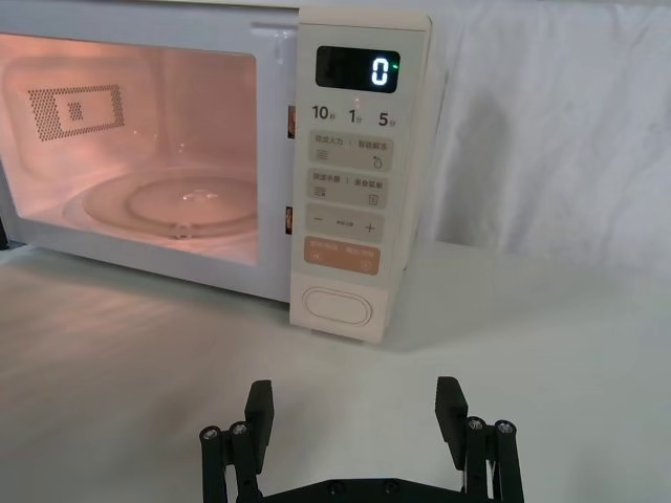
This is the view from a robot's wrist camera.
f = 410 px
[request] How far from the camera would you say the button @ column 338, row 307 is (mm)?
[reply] It's 336 mm away.
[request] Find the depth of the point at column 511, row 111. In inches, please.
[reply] Maybe 22.2 in.
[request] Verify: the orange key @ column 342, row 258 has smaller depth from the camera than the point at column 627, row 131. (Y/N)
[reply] Y
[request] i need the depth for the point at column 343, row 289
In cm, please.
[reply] 32.7 cm from the camera.
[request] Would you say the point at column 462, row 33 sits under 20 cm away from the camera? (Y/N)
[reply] N
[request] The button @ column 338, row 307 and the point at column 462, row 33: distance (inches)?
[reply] ~16.9 in
